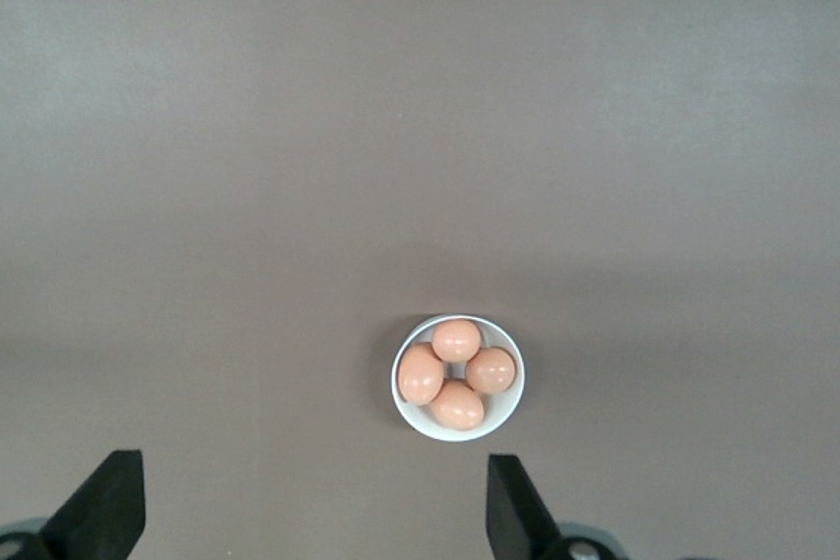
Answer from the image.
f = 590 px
> In the left-right direction, how far is the bowl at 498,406 from the fingers, in millimeters?
right: 143 mm
> distance left right from fingers to the top egg at 454,335, in millimeters?
right: 96 mm
> In the approach direction, what's the distance between the fingertips and the bowl, in millimeters?
364 mm
> What distance along the pointing axis separates the jaws from the top egg at 454,335, in millimeters?
337 mm
